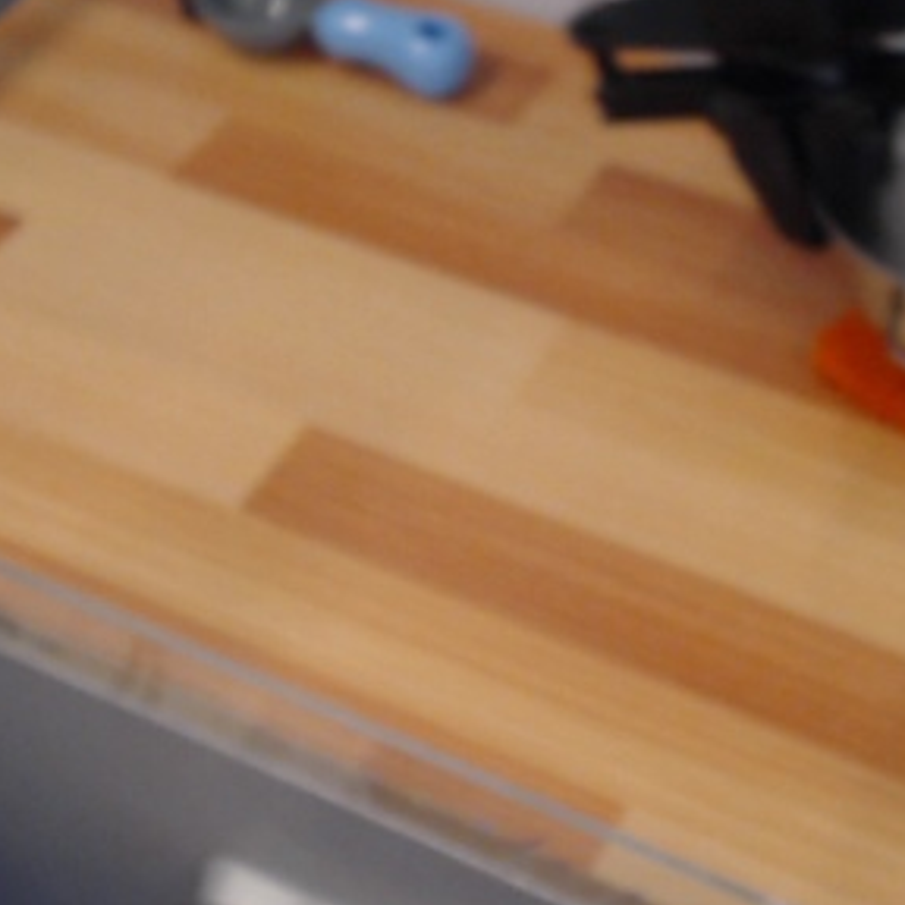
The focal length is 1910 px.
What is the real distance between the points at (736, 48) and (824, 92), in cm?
2.3
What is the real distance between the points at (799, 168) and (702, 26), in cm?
4.5
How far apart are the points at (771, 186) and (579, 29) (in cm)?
5.8
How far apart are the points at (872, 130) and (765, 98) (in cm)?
2.6
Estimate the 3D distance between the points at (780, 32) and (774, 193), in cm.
4.8
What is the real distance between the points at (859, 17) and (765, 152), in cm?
4.2
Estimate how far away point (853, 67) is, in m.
0.427
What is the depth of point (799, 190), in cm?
45.4
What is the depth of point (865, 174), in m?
0.440
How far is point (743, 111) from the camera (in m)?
0.433
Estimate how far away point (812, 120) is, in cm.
46.5
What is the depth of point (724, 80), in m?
0.437
